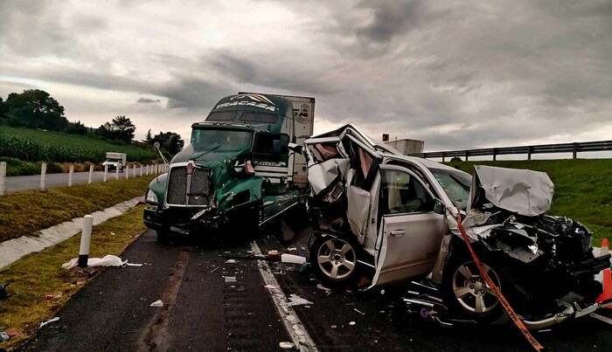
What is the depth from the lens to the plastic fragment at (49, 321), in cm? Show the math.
Edge pixels: (39, 326), (59, 317)
True span parallel to the image plane: about 24.5 cm
Span in pixels = sqrt((59 - 39)^2 + (326 - 317)^2) = 22 px
Focal length: about 440 px
Distance = focal length * true span / span in pixels = 440 * 24.5 / 22 = 490.0 cm
